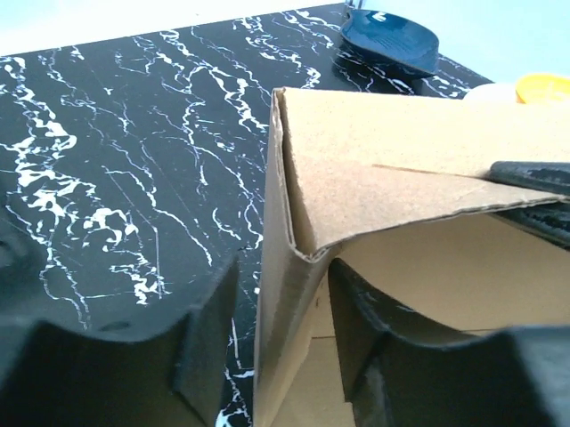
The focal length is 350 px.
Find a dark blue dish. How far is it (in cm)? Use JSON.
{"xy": [390, 42], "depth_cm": 52.8}
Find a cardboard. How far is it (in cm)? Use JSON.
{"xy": [375, 184], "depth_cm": 8.5}
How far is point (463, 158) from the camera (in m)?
0.094
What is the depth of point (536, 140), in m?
0.099
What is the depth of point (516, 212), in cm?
8.4
